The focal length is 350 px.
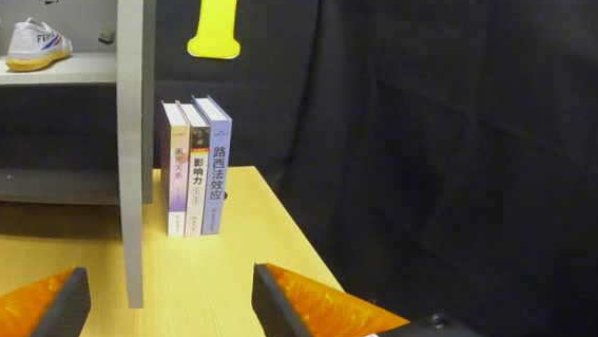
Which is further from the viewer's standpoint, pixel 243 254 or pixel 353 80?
pixel 353 80

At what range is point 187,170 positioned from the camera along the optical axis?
536 millimetres

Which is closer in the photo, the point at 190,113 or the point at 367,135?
the point at 190,113

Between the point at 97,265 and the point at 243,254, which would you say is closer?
the point at 97,265

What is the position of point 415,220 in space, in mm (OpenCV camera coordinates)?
(319, 158, 855)

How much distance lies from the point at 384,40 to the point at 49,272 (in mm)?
954

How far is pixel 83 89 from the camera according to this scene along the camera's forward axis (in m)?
0.59

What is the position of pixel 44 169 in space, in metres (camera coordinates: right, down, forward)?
(-0.411, 0.015, 0.439)

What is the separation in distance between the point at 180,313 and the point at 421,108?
722mm

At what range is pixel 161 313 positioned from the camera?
1.324 feet

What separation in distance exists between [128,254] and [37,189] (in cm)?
30.2

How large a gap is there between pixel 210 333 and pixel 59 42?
549 mm

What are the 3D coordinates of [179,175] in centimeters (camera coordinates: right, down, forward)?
(-19.6, 1.6, 53.5)

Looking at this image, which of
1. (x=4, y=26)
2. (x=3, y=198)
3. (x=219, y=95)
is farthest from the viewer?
(x=219, y=95)

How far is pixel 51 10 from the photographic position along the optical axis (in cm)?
46.5

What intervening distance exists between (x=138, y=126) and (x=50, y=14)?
57.9 centimetres

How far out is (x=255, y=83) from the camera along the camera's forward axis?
0.97 metres

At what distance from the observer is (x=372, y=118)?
3.047 ft

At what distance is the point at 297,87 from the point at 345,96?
0.574 ft

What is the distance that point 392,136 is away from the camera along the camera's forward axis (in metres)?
0.89

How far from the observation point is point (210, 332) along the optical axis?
1.307ft

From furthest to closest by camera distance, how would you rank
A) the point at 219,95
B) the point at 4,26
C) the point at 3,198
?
1. the point at 219,95
2. the point at 4,26
3. the point at 3,198

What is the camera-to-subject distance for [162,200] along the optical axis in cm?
61.9
